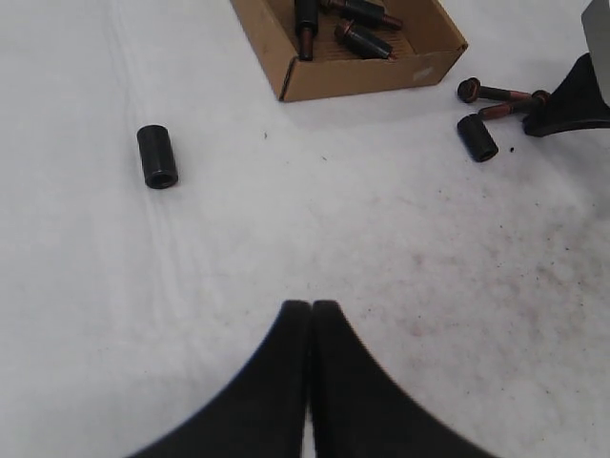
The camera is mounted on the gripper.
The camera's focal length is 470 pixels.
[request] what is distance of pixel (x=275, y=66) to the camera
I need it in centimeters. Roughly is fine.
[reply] 32 cm
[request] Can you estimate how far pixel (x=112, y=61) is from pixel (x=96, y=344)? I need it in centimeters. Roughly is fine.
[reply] 18 cm
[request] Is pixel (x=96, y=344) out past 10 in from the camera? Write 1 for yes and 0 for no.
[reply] 0
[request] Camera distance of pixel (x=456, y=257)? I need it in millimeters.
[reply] 306 mm
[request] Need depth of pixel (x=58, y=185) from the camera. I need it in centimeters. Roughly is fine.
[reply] 25 cm
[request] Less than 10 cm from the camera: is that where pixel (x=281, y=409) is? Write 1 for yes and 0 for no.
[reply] 1
